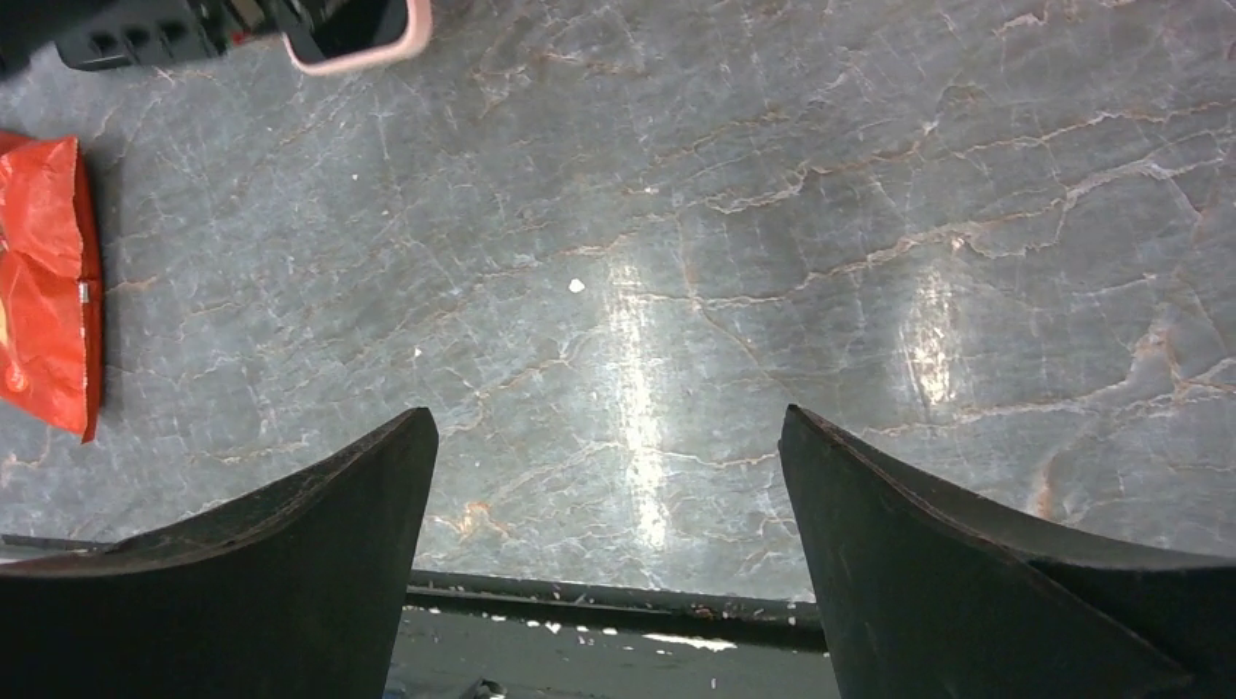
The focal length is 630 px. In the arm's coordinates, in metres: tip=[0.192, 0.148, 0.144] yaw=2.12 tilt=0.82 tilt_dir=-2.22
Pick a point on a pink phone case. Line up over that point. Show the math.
Pink phone case: at (397, 51)
Where the gripper would land: (723, 349)
Gap right in the picture ≈ -0.121 m
Gap up in the picture ≈ 0.123 m
Picture right, in the arm's axes = (cos(yaw), sin(yaw)) = (cos(2.12), sin(2.12)) = (-0.522, 0.853)
Picture up, in the arm's axes = (-sin(yaw), cos(yaw)) = (-0.853, -0.522)
Move = gap right × picture right + gap up × picture up = -0.121 × (-0.522, 0.853) + 0.123 × (-0.853, -0.522) = (-0.042, -0.167) m
Target = tip + move = (0.192, 0.148) + (-0.042, -0.167) = (0.150, -0.019) m
Length of the move = √((-0.042)² + (-0.167)²) = 0.172 m
Lined up before the move (within 0.02 m)? 0.172 ≥ 0.02, so no
